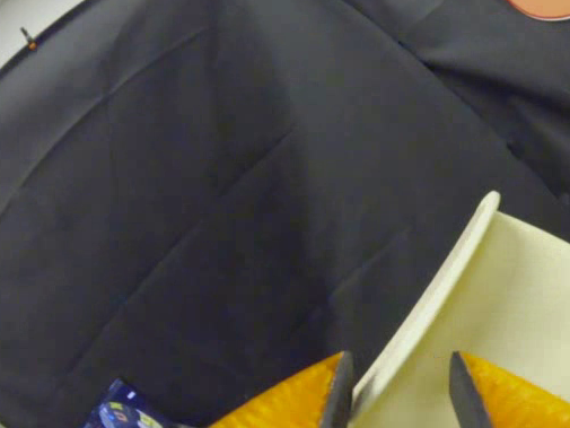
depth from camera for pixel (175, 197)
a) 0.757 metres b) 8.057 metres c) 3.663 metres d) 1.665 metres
a
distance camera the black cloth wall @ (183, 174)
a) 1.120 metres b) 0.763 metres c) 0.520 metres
b
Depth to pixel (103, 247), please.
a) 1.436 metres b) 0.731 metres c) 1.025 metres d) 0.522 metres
b
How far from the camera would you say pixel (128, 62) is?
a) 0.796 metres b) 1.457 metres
a
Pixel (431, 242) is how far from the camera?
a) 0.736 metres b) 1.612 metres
a
